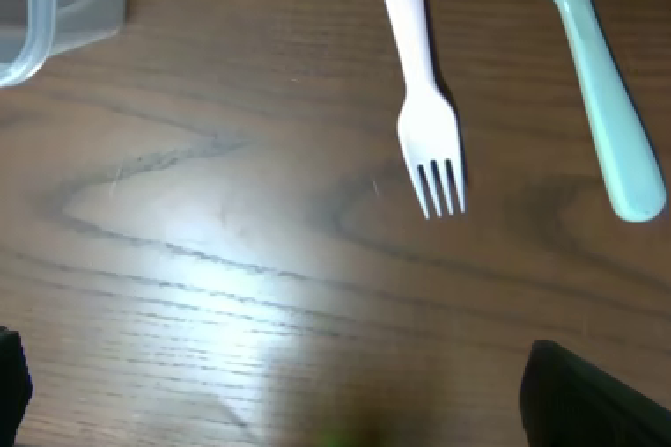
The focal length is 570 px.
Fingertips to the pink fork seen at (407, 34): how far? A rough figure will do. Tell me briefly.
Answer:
roughly 7 in
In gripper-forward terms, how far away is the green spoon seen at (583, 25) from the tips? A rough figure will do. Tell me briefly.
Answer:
7 in along the approach axis.
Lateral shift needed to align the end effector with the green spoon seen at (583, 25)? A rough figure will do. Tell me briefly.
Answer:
Should be 5 in right.
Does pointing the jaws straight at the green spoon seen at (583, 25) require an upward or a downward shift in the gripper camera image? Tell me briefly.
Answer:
Up in the wrist-cam view.
